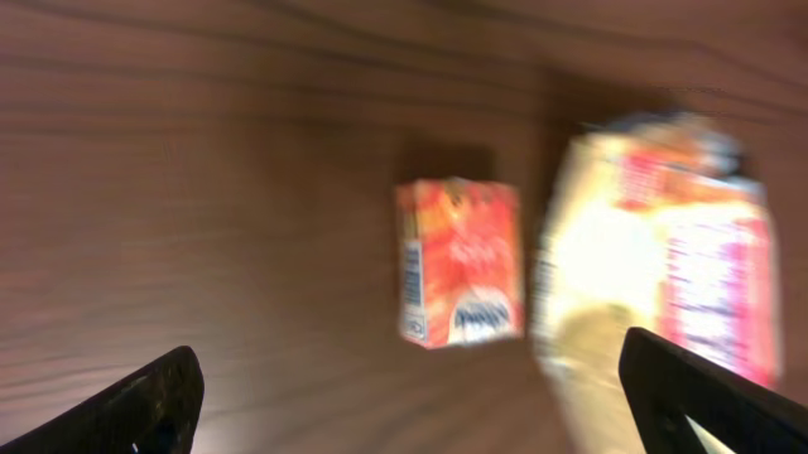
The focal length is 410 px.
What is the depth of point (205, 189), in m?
0.187
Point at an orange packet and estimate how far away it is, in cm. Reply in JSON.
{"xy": [458, 235], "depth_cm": 19.2}
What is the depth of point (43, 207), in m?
0.170
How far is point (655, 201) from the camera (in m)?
0.208
